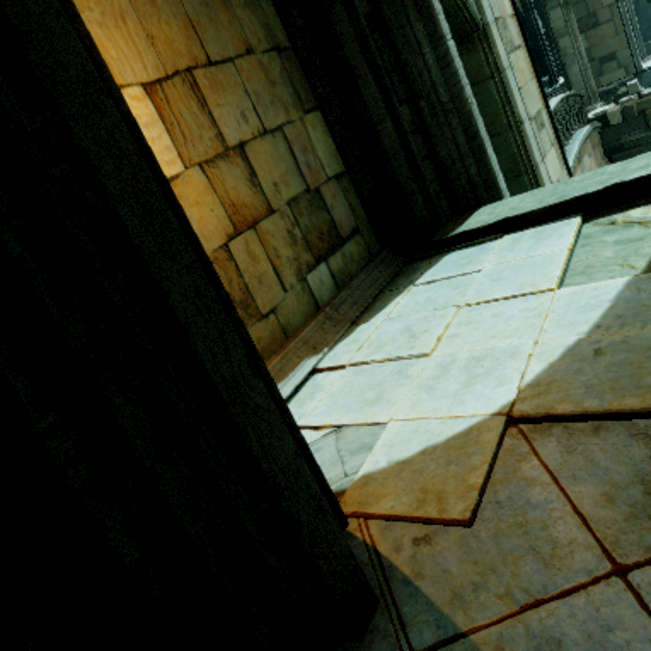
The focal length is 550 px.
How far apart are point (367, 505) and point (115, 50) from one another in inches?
149

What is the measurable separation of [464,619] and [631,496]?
0.86 metres

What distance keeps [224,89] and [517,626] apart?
15.4ft

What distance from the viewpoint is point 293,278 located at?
5363mm

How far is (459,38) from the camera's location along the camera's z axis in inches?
365

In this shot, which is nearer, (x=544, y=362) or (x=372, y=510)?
(x=372, y=510)

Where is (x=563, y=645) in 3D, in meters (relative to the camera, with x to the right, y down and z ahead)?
(0.80, 1.08, 1.95)

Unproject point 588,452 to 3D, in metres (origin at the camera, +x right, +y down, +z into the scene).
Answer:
(1.24, 0.59, 2.67)

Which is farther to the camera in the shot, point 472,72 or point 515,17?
point 515,17

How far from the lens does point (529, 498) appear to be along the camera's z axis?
2583 mm

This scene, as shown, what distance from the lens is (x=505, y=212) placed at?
6.15 m

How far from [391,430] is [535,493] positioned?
3.54 feet

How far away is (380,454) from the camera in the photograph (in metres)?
3.33

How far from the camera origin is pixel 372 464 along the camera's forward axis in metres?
3.28

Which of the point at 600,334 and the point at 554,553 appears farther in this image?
the point at 600,334

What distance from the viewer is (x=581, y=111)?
18.6 meters

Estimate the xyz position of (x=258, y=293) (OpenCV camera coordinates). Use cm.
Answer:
(-62, -30, 494)

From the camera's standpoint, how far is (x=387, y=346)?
466 cm

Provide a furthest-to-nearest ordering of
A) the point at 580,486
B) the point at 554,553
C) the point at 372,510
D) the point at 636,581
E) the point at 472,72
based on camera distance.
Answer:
1. the point at 472,72
2. the point at 372,510
3. the point at 580,486
4. the point at 554,553
5. the point at 636,581

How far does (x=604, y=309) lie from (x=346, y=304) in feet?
8.55

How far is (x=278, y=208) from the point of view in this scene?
5.34m

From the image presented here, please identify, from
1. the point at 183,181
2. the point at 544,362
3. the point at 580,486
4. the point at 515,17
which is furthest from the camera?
the point at 515,17

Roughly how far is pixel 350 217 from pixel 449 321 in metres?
2.24
